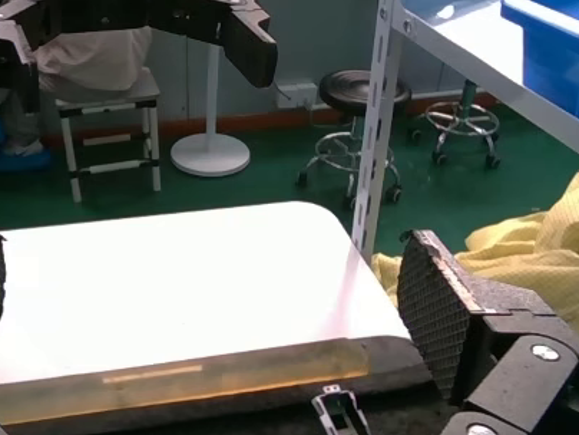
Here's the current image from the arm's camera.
- From this vantage point, how far off is the surface at (402, 157), in metres? Digits only.
= 2.84
- Compute the depth of the surface at (168, 66) in camera coordinates. In metres, please. Digits only.
= 2.61
- distance from the surface at (561, 38) to the surface at (402, 157), in metres? Digits only.
= 2.44
- Distance of the surface at (561, 38) from the lens, in metres? Digits only.
= 0.43
- what is distance of the surface at (141, 105) to the camera
In metres, please. Digits only.
= 2.20
- depth from camera for the surface at (459, 135)
In metres, please. Digits only.
= 2.89
